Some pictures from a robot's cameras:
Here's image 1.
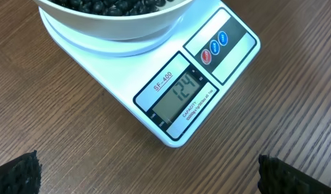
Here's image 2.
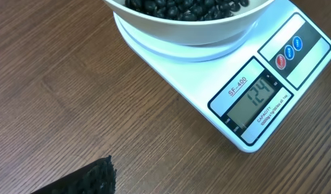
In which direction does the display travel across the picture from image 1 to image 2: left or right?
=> right
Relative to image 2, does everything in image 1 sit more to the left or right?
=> left
